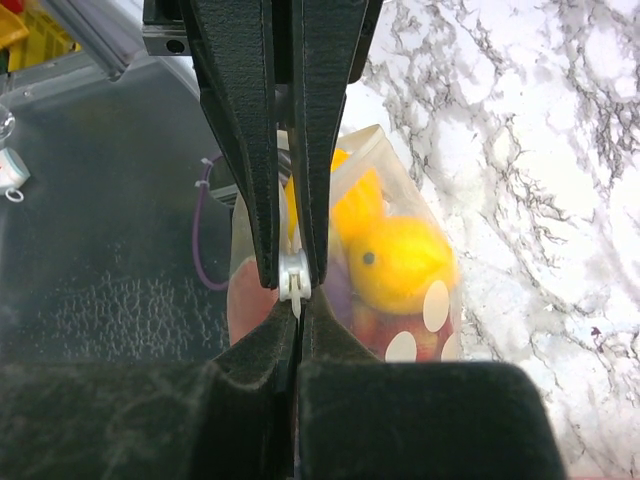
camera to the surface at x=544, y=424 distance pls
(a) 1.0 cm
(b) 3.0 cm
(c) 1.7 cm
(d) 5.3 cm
(b)
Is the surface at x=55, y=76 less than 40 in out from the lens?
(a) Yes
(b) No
(a)
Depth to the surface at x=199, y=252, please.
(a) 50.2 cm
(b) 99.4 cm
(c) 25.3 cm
(a)
